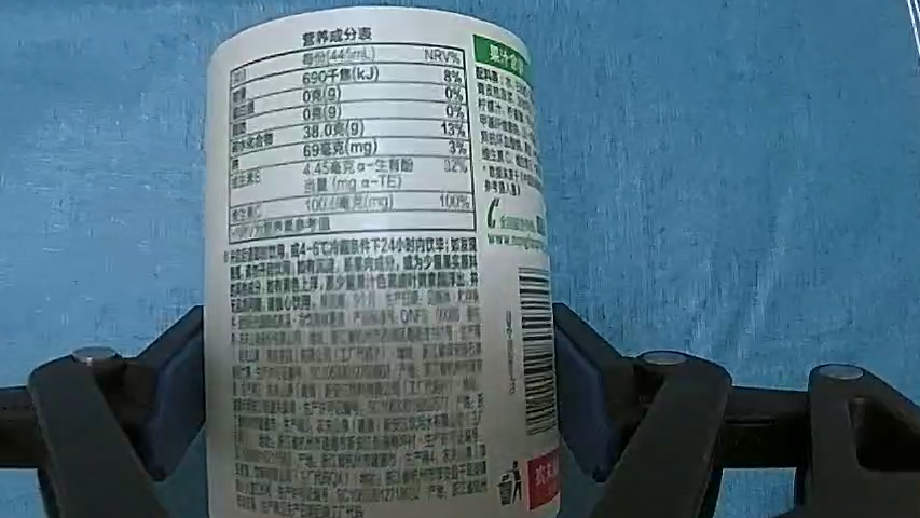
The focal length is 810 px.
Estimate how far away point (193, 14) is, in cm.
18.2
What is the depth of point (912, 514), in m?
0.06
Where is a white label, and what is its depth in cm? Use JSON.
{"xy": [382, 407], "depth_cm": 10.7}
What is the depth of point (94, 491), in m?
0.07
